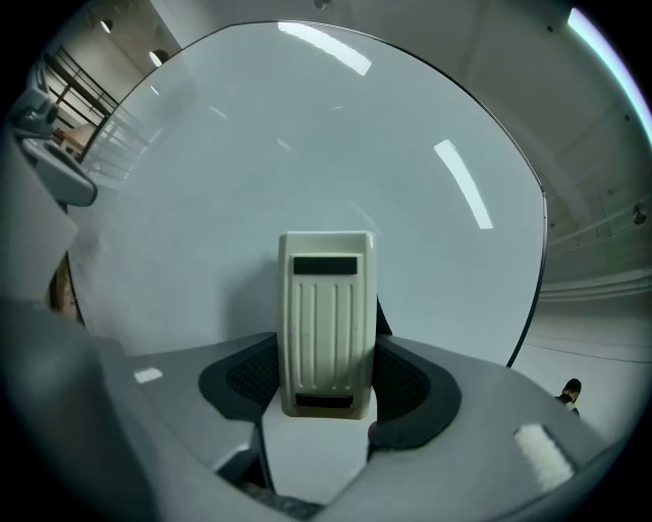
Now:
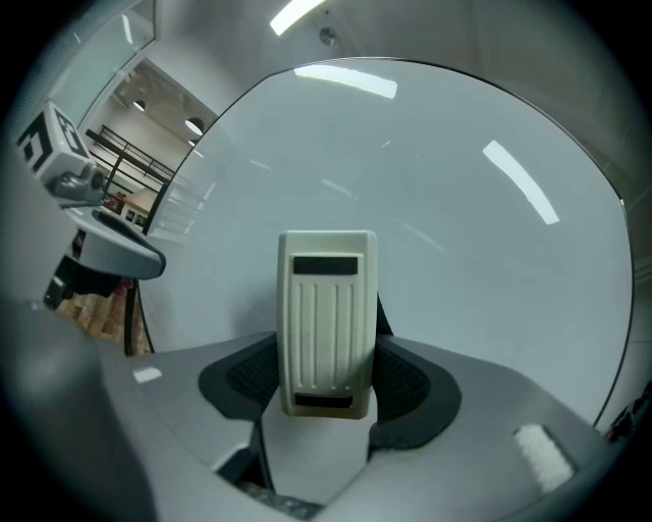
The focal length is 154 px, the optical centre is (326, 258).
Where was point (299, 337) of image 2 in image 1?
moved
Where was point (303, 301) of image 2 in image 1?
moved
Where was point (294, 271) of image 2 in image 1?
moved
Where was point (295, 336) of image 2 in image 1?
moved
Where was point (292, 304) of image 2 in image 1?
moved
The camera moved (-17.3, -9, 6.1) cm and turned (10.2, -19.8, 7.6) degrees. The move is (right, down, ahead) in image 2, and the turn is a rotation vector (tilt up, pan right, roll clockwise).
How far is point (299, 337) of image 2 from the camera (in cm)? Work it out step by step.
Same point in image 1: it moved, so can't triangulate
Depth ~ 7.4 cm
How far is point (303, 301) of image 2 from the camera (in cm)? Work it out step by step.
Same point in image 1: it moved, so can't triangulate
Depth ~ 7.6 cm
